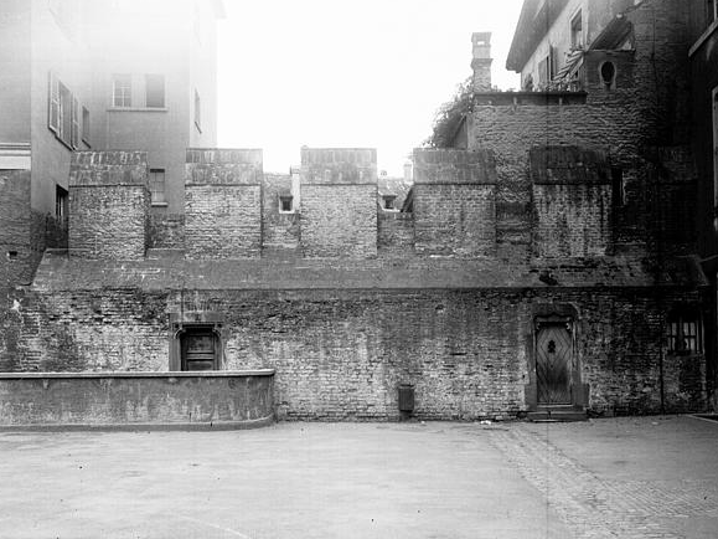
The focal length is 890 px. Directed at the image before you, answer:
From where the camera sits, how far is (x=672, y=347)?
18.2 metres

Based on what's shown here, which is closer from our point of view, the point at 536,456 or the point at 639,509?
the point at 639,509

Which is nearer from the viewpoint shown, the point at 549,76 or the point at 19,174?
the point at 19,174

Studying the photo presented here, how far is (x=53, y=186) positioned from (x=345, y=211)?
6.77 m

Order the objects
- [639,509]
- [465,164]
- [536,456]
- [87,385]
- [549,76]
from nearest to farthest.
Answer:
1. [639,509]
2. [536,456]
3. [87,385]
4. [465,164]
5. [549,76]

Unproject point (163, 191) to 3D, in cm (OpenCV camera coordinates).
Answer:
(-608, -241, 2749)

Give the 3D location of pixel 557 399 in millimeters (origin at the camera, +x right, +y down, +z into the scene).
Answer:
(4062, 2651, 18165)

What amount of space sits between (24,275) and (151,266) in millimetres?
2590

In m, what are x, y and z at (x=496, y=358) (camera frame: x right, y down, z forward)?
(2.81, 1.81, 18.11)

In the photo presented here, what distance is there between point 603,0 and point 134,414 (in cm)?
1723

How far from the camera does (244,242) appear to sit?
18879 millimetres

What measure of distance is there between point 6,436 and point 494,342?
30.7 feet

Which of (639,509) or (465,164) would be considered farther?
(465,164)

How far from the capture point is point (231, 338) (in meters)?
18.2

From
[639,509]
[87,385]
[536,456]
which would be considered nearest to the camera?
[639,509]

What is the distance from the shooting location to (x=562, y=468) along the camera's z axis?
11756mm

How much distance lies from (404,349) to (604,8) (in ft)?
41.2

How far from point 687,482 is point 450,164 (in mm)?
9968

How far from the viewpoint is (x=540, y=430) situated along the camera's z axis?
1628 cm

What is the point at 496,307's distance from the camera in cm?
1815

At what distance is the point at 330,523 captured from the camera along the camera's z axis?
27.5 ft

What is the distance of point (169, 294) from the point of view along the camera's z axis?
59.8 feet

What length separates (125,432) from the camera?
15.9m
